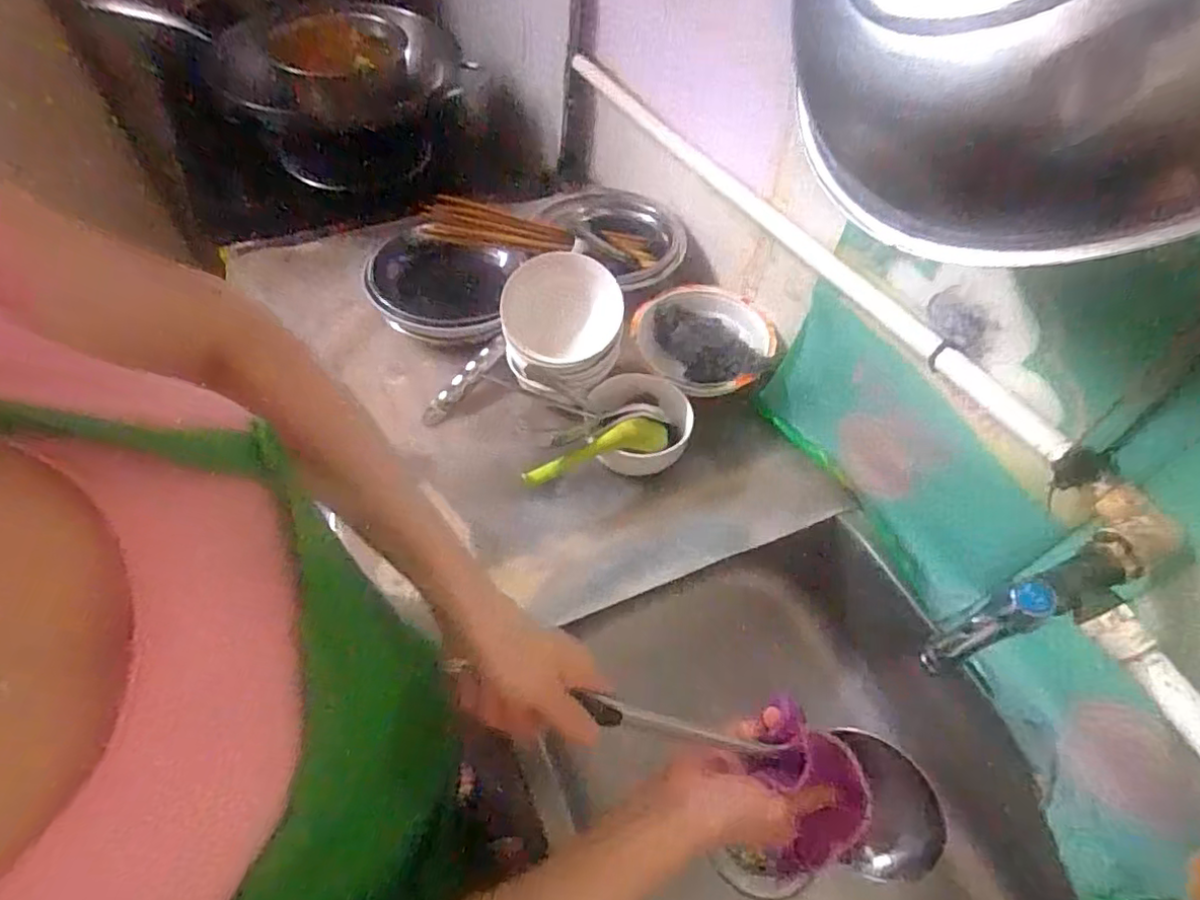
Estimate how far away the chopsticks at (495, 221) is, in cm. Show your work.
Edge pixels: (421, 214), (574, 242)
Real span across the line of sight ≈ 17.8 cm
Span in pixels = √((574 − 421)² + (242 − 214)²) = 156 px
Focal length ≈ 630 px
Depth = focal length × real span ÷ span in pixels = 630 × 17.8 ÷ 156 = 71.9 cm
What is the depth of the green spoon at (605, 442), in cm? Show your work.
Edge pixels: (521, 476), (669, 434)
Real span across the line of sight ≈ 14.1 cm
Span in pixels = √((669 − 521)² + (476 − 434)²) = 154 px
Depth = focal length × real span ÷ span in pixels = 630 × 14.1 ÷ 154 = 57.7 cm
